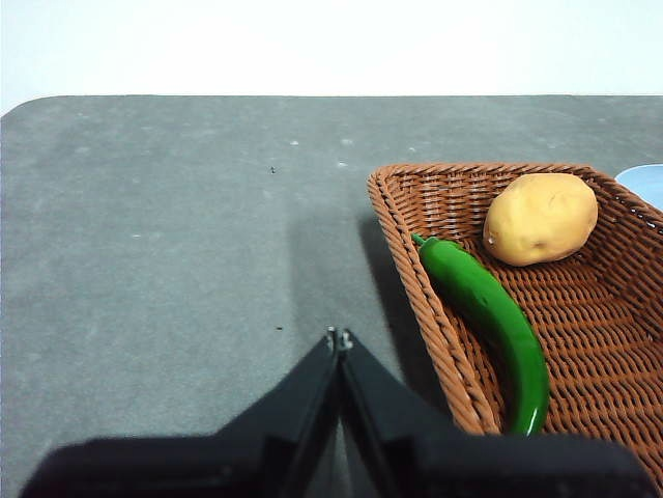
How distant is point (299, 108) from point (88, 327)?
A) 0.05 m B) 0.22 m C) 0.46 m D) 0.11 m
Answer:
C
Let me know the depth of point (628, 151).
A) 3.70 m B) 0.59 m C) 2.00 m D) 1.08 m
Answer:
B
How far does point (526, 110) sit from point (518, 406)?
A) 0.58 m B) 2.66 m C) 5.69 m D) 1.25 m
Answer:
A
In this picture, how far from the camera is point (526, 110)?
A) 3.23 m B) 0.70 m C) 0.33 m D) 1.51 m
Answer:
B
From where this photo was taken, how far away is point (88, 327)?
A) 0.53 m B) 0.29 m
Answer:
B
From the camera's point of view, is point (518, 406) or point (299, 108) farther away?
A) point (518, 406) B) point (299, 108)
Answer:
B
